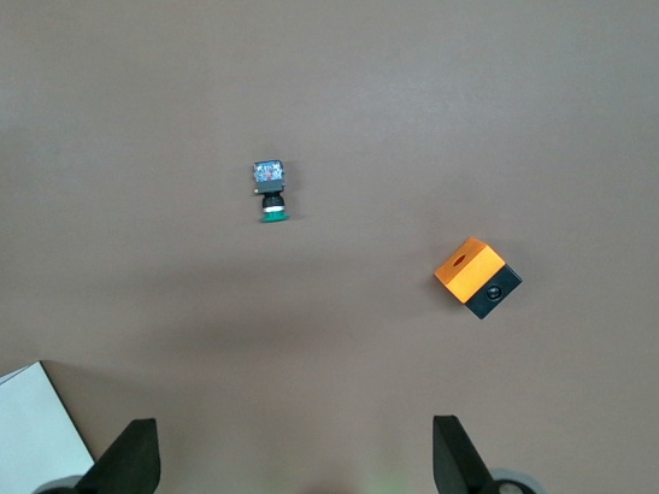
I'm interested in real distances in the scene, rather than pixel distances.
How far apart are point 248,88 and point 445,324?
416 millimetres

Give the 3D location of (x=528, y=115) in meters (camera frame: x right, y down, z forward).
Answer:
(0.257, -0.170, 0.603)

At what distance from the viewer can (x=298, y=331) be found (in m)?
0.663

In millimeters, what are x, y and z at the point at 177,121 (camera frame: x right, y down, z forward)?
(-201, -166, 617)

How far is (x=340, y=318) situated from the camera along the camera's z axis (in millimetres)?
658

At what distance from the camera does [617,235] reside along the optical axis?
627mm

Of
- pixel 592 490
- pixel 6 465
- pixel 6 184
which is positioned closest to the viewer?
pixel 6 465

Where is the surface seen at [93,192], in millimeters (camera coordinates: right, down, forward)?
(-323, -75, 635)

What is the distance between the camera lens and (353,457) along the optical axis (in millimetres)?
695

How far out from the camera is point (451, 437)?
13.1 cm

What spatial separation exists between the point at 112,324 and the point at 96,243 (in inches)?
4.68

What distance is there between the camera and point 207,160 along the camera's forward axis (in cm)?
62.5

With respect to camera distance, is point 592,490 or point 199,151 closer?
point 199,151

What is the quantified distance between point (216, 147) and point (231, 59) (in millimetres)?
114

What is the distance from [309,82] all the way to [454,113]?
19.3 centimetres

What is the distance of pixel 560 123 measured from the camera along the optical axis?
0.604 meters

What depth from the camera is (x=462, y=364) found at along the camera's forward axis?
2.182ft

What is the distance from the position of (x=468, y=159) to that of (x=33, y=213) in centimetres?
59.9

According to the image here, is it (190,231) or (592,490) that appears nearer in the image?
(190,231)

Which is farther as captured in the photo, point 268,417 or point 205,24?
point 268,417

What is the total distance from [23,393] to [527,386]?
702 millimetres

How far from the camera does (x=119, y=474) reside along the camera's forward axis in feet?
0.392

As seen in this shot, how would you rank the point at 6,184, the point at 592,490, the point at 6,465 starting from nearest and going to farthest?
1. the point at 6,465
2. the point at 6,184
3. the point at 592,490
